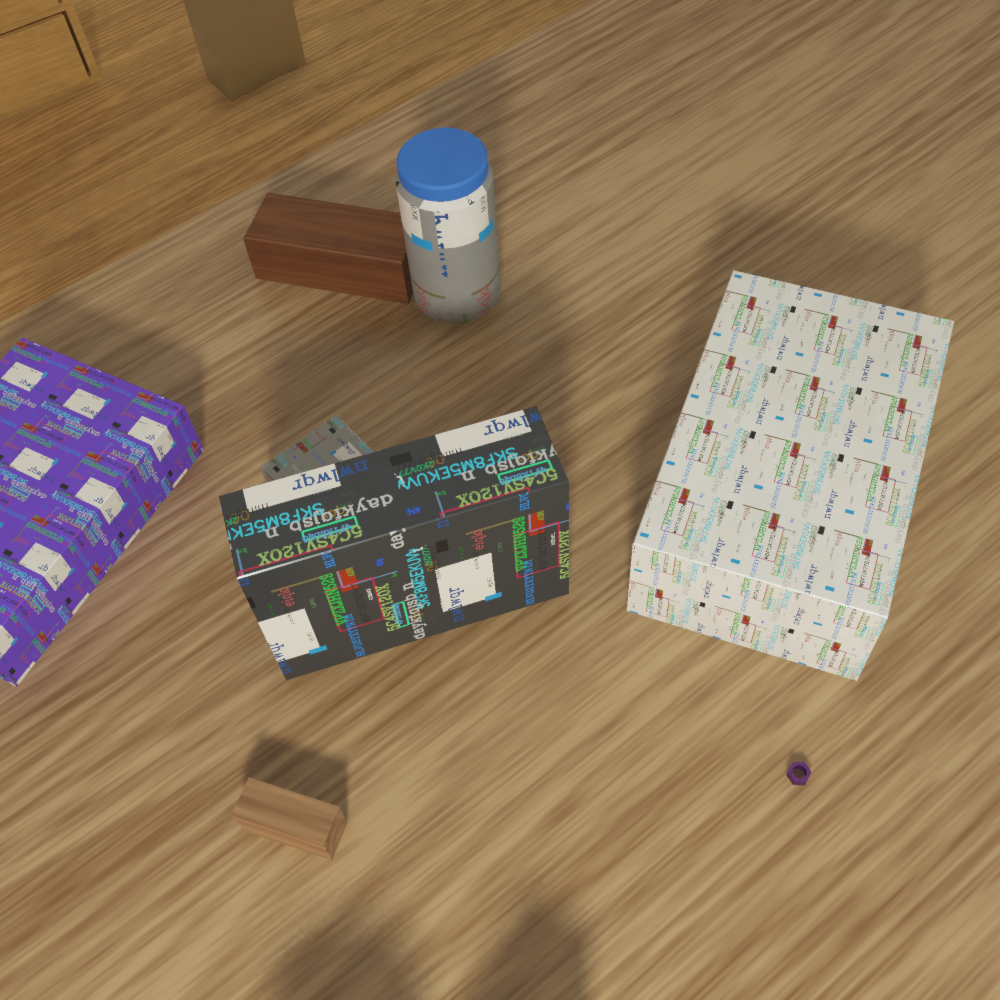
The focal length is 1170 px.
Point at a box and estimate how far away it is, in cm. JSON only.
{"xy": [403, 541], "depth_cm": 69.7}
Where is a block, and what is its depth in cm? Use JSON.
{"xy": [290, 818], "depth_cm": 70.9}
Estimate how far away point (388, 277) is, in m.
0.952
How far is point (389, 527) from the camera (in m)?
0.688
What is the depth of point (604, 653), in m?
0.792
